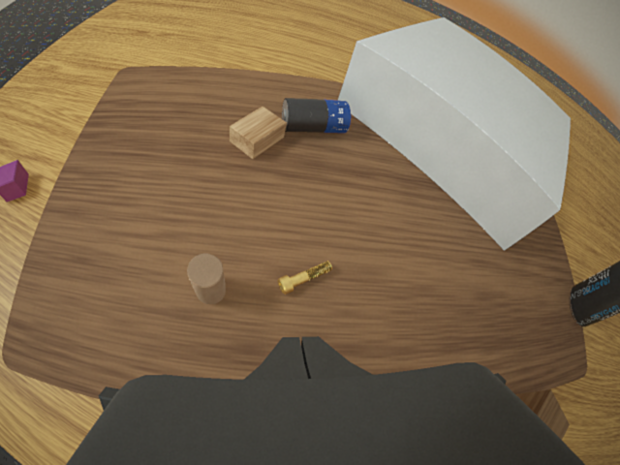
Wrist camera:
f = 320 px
the cylinder @ x=207, y=278 range from camera: 6.9 in
range the block @ x=257, y=132 to the can @ x=613, y=284: 15.4 in
depth to the can @ x=613, y=284: 8.6 in
Distance (the bolt @ x=302, y=277, pixel x=118, y=350): 5.5 in
the block @ x=257, y=132 depth estimate: 10.3 in
